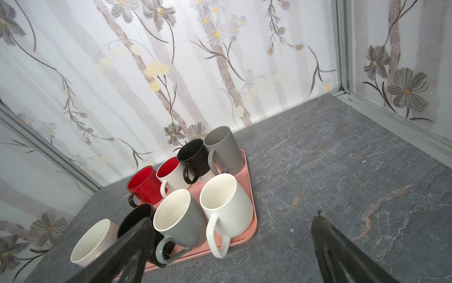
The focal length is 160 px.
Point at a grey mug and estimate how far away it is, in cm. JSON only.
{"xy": [220, 143], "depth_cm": 39.6}
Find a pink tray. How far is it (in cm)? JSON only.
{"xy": [242, 176], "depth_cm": 43.6}
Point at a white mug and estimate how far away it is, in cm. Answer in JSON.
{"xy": [223, 209], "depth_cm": 28.2}
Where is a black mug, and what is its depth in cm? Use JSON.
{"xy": [145, 210], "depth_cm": 37.1}
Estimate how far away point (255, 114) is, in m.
0.661
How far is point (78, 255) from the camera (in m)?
0.335
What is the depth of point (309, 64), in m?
0.580
